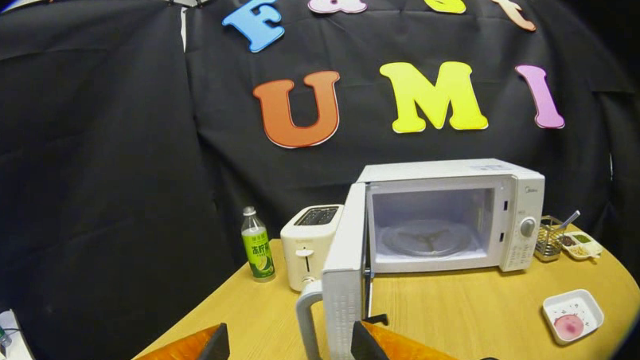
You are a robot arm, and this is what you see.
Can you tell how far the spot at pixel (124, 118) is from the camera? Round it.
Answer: 61 centimeters
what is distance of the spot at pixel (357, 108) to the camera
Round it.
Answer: 80 centimeters
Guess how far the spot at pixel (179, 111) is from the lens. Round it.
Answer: 77 centimeters
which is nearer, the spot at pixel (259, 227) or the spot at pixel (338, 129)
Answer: the spot at pixel (259, 227)
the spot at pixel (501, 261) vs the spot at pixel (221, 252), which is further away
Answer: the spot at pixel (221, 252)
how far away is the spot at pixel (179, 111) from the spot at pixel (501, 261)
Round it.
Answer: 106 centimeters
